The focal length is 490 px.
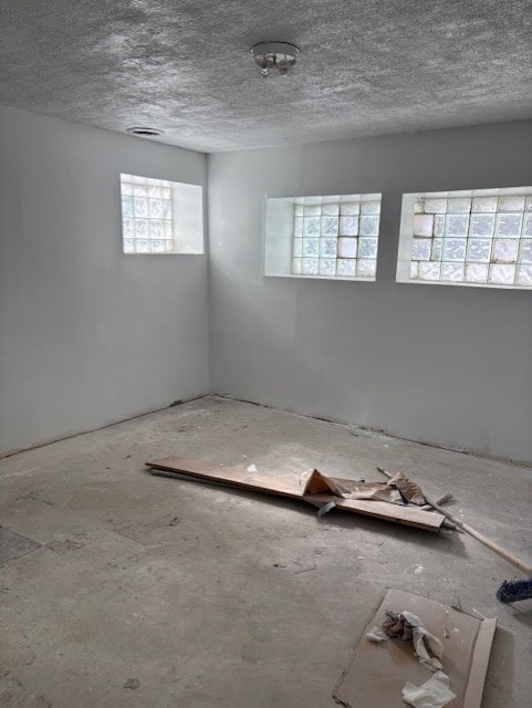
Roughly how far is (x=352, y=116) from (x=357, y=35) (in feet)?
4.92

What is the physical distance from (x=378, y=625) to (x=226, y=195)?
15.0 ft

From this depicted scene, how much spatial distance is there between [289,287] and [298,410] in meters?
1.35

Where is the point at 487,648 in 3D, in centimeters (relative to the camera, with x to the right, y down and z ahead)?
(96, 128, 214)

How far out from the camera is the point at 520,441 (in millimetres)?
4152

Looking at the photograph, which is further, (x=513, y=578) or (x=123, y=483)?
(x=123, y=483)

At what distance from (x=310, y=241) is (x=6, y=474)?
12.0 feet

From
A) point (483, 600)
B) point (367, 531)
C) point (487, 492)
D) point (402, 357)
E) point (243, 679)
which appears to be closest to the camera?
point (243, 679)

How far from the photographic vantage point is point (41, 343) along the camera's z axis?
422 centimetres

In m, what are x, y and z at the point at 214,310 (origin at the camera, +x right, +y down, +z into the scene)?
(-0.62, -0.52, 5.88)

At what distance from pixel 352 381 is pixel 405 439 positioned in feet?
2.50

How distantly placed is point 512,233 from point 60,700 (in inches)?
174

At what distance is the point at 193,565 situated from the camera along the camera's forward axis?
2715mm

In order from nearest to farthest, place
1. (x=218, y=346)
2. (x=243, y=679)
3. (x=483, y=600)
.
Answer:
1. (x=243, y=679)
2. (x=483, y=600)
3. (x=218, y=346)

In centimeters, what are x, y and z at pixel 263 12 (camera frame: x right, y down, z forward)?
(-1, -146, 211)

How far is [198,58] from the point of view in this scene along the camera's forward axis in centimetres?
262

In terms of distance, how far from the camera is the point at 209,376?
6082 mm

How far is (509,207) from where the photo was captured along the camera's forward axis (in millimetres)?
4215

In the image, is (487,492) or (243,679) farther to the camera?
(487,492)

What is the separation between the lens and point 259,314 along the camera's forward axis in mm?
5504

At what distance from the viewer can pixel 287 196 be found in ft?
16.7

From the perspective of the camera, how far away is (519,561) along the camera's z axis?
9.03 feet

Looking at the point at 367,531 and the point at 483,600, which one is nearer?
the point at 483,600
